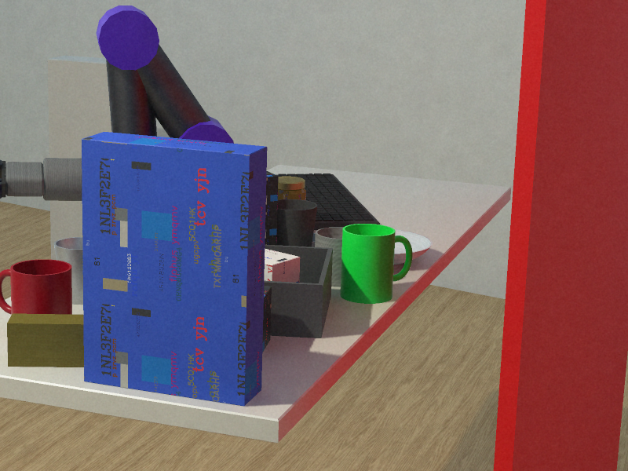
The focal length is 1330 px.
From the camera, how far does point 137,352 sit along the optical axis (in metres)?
1.58

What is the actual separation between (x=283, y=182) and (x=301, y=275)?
1.233 ft

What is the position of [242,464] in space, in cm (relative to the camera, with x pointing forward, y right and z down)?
(352.0, -18.8, 60.4)

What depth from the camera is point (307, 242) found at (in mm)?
2086

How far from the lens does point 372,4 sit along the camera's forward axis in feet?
16.88

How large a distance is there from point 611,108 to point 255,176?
719 millimetres

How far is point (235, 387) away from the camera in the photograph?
60.94 inches

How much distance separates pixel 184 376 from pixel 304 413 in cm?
15.3

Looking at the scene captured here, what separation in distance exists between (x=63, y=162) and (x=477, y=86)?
3.13m

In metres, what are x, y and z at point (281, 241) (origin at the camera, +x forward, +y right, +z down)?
(2.077, -0.051, 0.009)

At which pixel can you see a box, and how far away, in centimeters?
[173, 265], 153.8 centimeters

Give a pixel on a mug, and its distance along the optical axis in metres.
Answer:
[370, 263], 1.949 metres

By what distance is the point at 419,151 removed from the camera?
5157mm

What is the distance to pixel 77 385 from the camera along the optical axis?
1.60 meters

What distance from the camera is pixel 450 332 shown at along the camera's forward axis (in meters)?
4.67

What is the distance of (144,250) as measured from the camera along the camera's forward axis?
1.55m

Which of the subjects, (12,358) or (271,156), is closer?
(12,358)

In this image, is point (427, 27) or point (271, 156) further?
point (271, 156)
